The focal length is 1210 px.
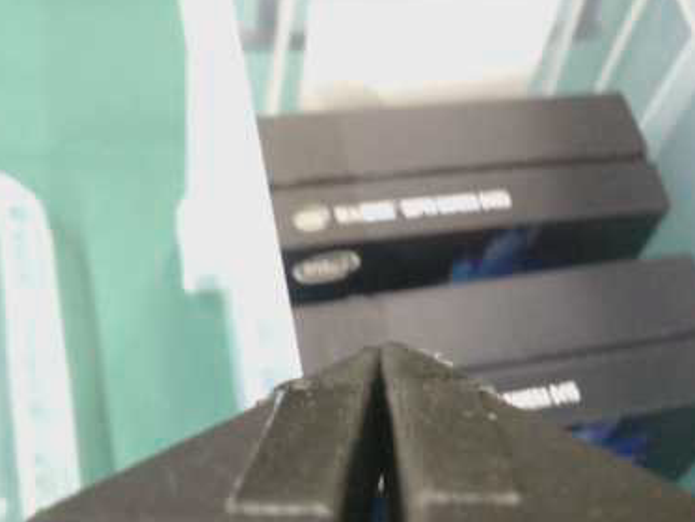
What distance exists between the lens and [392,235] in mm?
395

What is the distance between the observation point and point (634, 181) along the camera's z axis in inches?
16.62

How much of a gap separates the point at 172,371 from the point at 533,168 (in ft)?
0.56

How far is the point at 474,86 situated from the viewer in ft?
1.55

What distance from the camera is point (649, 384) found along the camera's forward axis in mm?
373

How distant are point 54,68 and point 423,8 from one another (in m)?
0.22

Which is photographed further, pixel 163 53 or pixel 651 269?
pixel 163 53

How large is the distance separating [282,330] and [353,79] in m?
0.16

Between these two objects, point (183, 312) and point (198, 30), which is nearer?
point (198, 30)

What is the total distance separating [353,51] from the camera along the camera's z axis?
0.44 meters

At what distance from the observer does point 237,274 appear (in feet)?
1.09

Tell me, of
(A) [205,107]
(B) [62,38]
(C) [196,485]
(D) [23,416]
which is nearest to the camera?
(C) [196,485]

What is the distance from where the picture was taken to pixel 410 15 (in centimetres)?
43.8

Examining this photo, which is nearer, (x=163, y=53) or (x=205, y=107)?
(x=205, y=107)

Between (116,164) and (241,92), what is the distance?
19.9 centimetres

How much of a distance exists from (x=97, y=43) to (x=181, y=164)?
0.09m

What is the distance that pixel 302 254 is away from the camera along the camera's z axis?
391 millimetres

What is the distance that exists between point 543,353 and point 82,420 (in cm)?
19.3

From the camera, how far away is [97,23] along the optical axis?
602 mm

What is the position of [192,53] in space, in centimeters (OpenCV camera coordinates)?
(-4.7, -6.3, 37.2)

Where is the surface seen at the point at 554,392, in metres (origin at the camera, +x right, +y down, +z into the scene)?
(0.063, 0.040, 0.367)

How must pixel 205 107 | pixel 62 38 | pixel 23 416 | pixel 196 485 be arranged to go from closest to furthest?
1. pixel 196 485
2. pixel 205 107
3. pixel 23 416
4. pixel 62 38

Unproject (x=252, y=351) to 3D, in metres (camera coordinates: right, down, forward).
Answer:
(-0.025, 0.024, 0.315)
